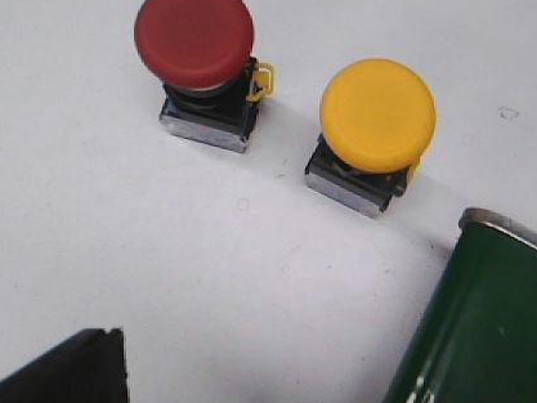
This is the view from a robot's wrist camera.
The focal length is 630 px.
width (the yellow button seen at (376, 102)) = 3.7 centimetres
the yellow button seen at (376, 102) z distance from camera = 20.3 centimetres
